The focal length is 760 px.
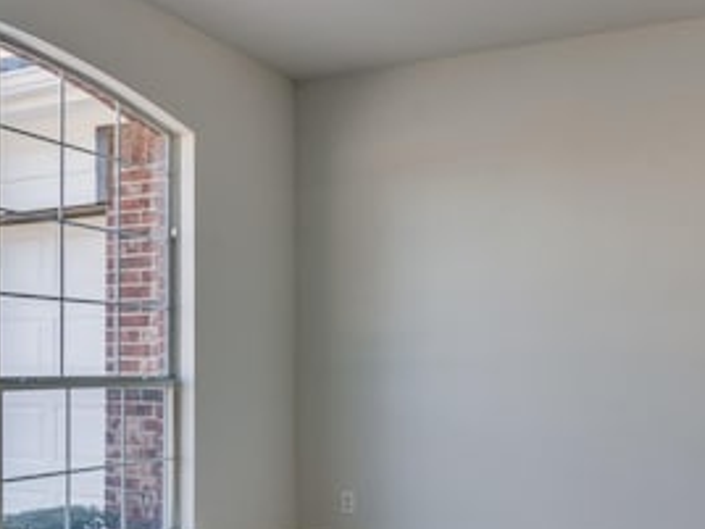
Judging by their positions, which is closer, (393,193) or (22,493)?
(22,493)

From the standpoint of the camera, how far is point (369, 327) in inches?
163

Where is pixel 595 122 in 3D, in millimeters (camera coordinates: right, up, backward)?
(1153, 673, -3541)

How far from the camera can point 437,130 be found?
4017mm

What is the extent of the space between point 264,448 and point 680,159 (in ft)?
8.40

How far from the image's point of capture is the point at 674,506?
122 inches

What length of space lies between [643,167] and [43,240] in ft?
8.34

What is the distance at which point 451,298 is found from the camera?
3.87 metres

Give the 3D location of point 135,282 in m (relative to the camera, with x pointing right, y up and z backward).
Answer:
(-0.94, -0.11, -3.86)

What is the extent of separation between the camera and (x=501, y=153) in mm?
3797

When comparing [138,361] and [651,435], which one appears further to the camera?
[138,361]

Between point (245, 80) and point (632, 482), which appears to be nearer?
point (632, 482)

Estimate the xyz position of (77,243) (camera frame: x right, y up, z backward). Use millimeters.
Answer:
(-1095, 58, -3620)

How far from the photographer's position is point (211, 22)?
392cm

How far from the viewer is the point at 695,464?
307cm

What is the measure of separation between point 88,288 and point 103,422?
0.59m

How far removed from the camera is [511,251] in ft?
12.1

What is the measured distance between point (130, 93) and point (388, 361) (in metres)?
1.66

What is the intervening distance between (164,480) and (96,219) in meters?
1.22

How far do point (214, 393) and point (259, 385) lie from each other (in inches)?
11.9

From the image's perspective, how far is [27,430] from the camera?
10.9ft
